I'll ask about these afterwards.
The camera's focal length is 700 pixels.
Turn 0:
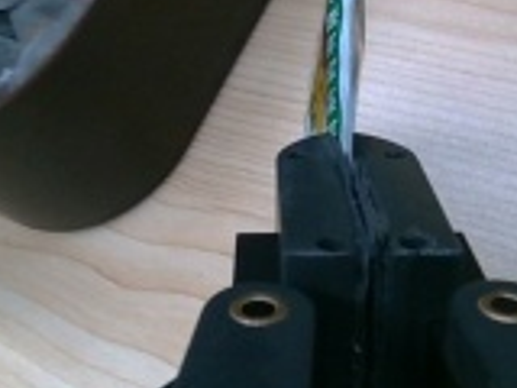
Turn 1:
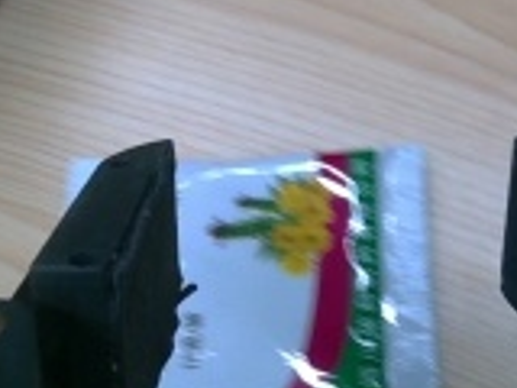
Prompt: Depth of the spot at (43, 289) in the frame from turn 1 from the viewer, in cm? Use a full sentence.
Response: The camera depth at the spot at (43, 289) in the frame from turn 1 is 7 centimeters.

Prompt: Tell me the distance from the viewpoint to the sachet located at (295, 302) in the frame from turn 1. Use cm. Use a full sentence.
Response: From the lens, the sachet located at (295, 302) in the frame from turn 1 is about 15 centimeters away.

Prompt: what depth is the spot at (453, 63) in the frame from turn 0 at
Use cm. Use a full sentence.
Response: Seen from the camera, the spot at (453, 63) in the frame from turn 0 lies at a depth of 20 centimeters.

